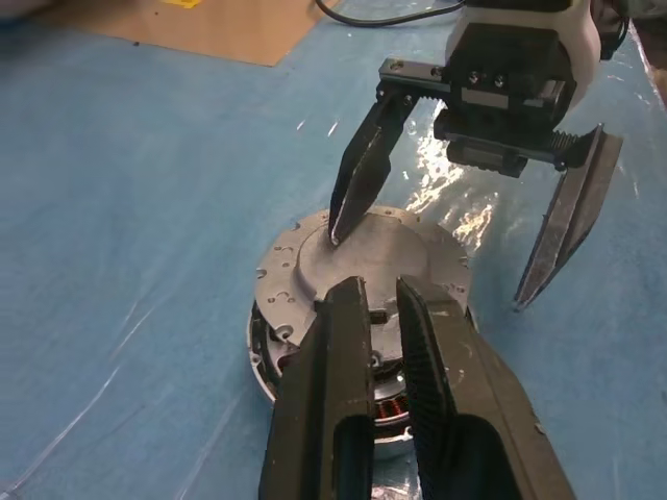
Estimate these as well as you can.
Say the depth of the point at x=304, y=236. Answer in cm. approximately 18.4 centimetres
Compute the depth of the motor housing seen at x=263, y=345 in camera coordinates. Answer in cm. approximately 16.1 centimetres
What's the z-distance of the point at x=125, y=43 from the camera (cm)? approximately 41.3 centimetres
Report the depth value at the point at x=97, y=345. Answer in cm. approximately 19.5 centimetres
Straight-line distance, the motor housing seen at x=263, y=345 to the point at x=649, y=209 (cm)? approximately 27.2 centimetres
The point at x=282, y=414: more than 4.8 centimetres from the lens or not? yes
